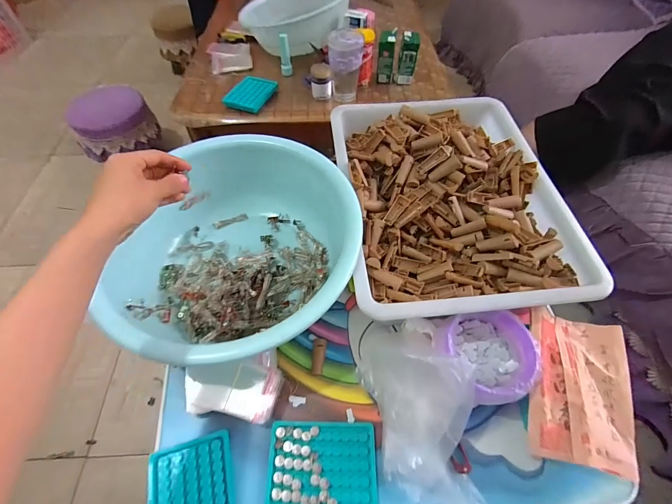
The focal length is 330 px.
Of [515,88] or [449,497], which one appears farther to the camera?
[515,88]

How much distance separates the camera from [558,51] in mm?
1084

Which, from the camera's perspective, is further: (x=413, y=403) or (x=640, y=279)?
(x=640, y=279)

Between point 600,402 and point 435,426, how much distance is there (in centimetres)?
20.6

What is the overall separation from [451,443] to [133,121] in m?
1.471

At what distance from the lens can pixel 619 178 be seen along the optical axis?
2.730 feet

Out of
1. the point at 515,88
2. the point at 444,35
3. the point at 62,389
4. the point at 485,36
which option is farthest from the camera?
the point at 444,35

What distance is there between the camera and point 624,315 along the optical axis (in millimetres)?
827

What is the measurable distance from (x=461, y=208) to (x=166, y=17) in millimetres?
1820

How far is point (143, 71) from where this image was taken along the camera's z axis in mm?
1918

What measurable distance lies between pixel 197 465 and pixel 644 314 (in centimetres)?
95.6

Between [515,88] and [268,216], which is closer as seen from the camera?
[268,216]

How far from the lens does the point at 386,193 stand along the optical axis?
21.38 inches

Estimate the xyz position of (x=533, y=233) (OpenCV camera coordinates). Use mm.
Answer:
(282, -26, 469)

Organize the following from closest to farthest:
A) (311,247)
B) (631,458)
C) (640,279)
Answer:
(631,458) → (311,247) → (640,279)

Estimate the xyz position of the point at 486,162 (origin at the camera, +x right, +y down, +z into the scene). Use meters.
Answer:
(0.242, -0.143, 0.529)

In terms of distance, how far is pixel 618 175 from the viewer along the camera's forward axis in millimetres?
842

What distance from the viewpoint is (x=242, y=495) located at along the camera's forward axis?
38.8 centimetres

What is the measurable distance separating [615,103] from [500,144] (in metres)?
0.441

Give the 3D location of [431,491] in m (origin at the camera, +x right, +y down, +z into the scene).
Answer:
(0.113, 0.283, 0.388)

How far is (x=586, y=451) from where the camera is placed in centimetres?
36.3

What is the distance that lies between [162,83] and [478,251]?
2.158 metres

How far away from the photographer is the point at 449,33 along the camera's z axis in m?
1.786
